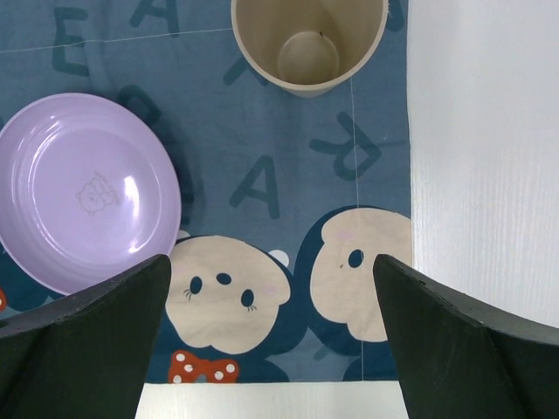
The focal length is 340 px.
Measured from the camera, the beige cup at [308, 44] is 12.2 inches away.
The actual distance between the beige cup at [308, 44] and the point at [420, 340] is close to 11.1 inches.
Comparing the point at [481, 271] and the point at [184, 406], the smaller distance from the camera belongs to the point at [481, 271].
